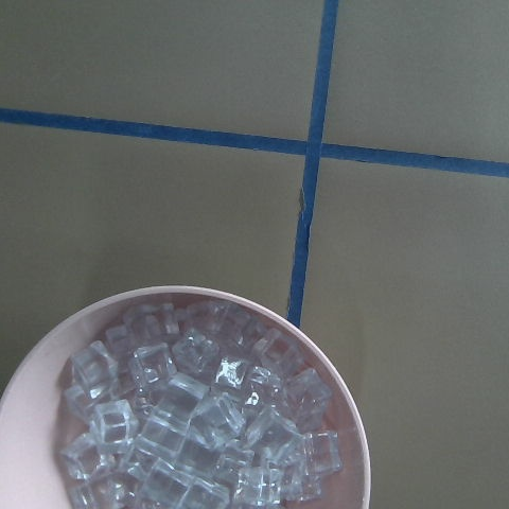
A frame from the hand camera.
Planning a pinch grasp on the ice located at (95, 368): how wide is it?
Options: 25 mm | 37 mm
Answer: 25 mm
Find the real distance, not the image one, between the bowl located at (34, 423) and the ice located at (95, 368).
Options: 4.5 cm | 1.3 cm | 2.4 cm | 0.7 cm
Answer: 4.5 cm
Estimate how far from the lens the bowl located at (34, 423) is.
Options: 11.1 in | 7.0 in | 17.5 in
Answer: 11.1 in
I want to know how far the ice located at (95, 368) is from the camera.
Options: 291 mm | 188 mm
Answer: 291 mm
